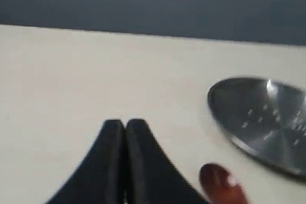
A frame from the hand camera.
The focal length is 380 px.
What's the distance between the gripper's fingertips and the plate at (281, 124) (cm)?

44.8 centimeters

